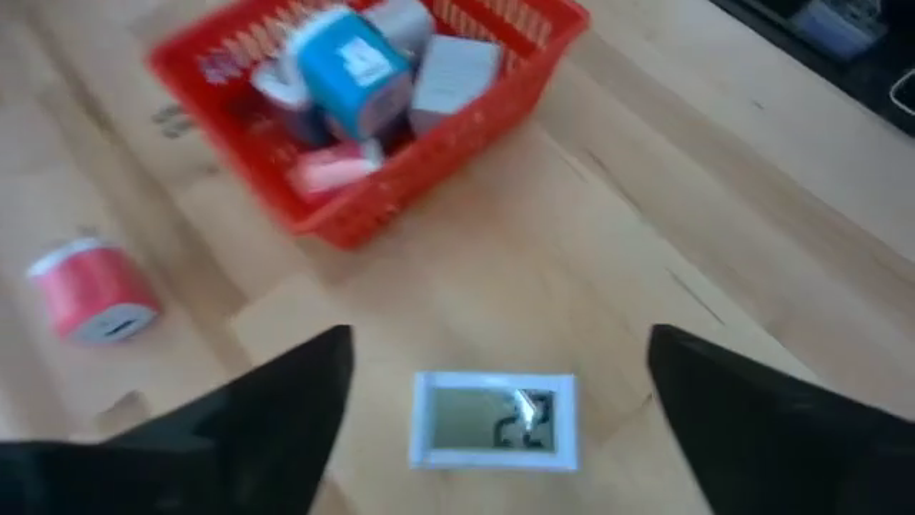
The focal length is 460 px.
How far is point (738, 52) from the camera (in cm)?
25.4
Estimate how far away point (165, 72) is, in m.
0.183
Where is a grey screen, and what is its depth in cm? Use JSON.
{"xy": [495, 422], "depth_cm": 17.5}
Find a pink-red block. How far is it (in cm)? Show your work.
Pixel: (95, 286)
Edge pixels: (72, 243), (118, 340)
Apparent span = √((118 − 72)² + (340 − 243)²) = 107 px
Real span ≈ 4.3 cm
Distance from the camera = focal length × real span ÷ apparent span = 460 × 4.3 ÷ 107 = 18.5 cm
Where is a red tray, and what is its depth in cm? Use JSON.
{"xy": [429, 143], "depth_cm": 17.4}
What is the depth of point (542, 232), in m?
0.216
